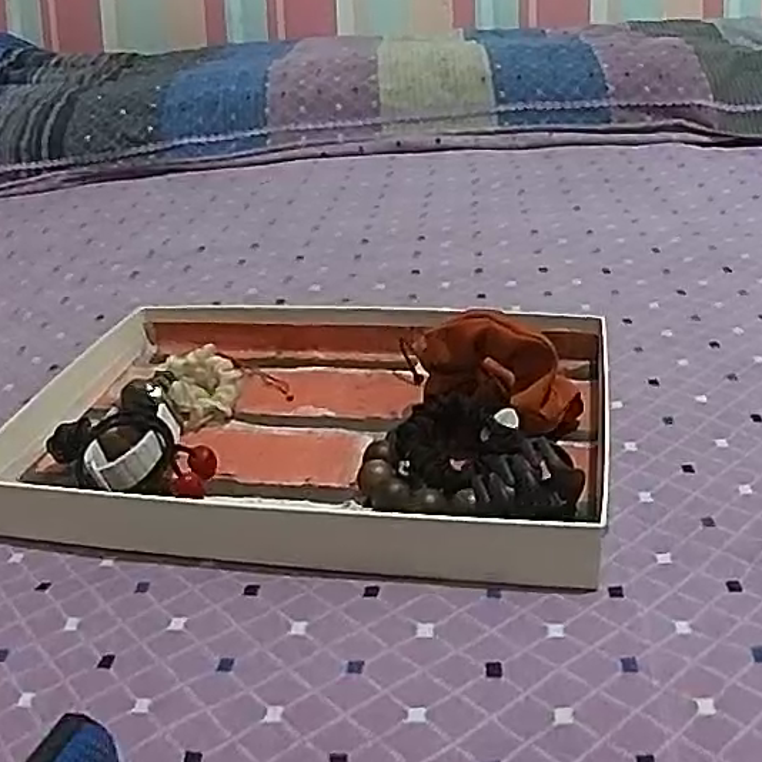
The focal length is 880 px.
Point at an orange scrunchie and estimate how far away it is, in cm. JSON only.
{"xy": [475, 354], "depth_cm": 46.7}
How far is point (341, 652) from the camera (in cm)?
34.3
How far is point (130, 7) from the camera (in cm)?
163.7
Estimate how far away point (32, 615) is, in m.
0.362
